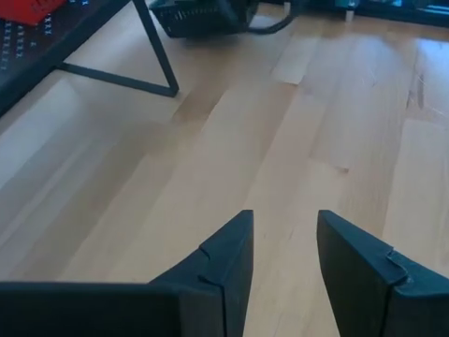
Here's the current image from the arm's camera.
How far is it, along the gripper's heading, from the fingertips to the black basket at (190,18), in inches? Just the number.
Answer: 15.7
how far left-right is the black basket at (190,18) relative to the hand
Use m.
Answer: 0.109 left
